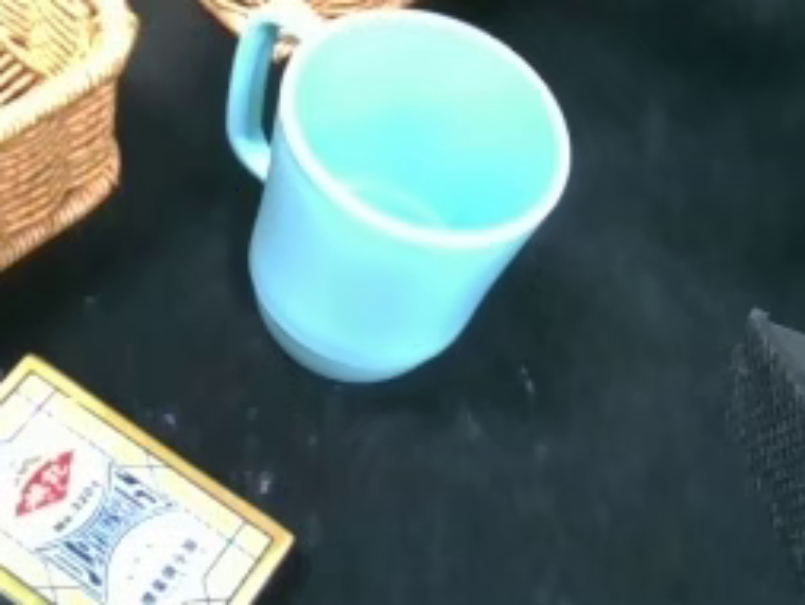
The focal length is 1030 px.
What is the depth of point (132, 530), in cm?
28.9
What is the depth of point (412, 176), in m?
0.332
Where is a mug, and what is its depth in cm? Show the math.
Location: (402, 186)
Edges: (397, 11), (397, 377)
Span in pixels = 377 - 11 = 366 px
Physical span ≈ 10.9 cm
Depth = focal length · physical span / span in pixels = 1030 · 10.9 / 366 = 30.7 cm
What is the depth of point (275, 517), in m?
0.316
